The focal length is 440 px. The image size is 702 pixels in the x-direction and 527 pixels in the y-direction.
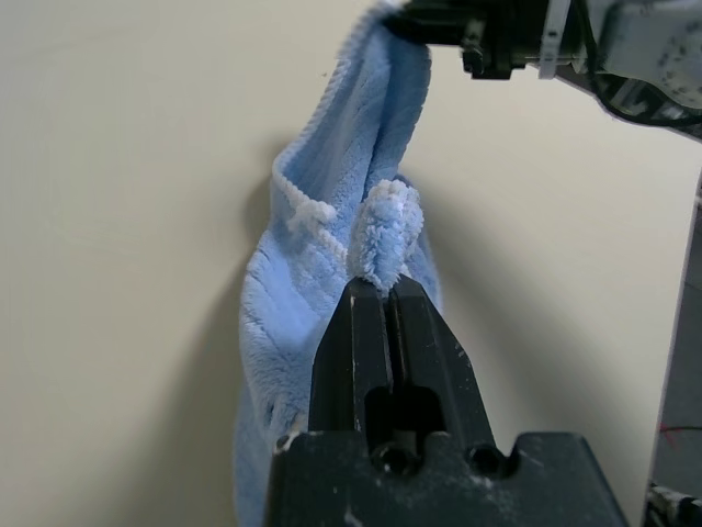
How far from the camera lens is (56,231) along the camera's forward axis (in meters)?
0.277

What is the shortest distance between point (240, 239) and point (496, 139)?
0.290 m

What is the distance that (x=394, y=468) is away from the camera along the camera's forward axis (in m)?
0.065

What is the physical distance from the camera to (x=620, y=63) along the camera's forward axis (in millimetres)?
255

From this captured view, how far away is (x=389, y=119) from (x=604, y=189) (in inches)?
10.28

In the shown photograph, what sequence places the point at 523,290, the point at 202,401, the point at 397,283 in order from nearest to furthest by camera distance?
the point at 397,283
the point at 202,401
the point at 523,290

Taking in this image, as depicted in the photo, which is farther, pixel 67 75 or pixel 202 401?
pixel 67 75

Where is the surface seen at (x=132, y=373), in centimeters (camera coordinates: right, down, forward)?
(-11.9, 5.9, 23.4)

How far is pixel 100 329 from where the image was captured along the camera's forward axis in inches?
9.64

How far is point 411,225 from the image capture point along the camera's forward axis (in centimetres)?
13.0

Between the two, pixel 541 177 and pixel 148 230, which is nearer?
pixel 148 230

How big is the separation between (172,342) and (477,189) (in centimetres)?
28.5

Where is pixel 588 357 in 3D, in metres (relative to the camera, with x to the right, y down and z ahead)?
(0.171, 0.066, 0.310)

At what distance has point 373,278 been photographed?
120 mm

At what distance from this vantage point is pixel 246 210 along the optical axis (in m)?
0.322

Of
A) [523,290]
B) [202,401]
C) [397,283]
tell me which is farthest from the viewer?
[523,290]

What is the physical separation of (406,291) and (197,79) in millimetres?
379

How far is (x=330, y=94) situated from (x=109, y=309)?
0.199 meters

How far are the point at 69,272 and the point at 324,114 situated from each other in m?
0.190

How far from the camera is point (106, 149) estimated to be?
0.328 m

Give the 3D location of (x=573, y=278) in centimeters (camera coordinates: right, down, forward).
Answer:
(18.1, 1.0, 35.2)

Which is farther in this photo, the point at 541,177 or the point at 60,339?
the point at 541,177

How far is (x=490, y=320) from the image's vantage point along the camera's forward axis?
12.26 inches
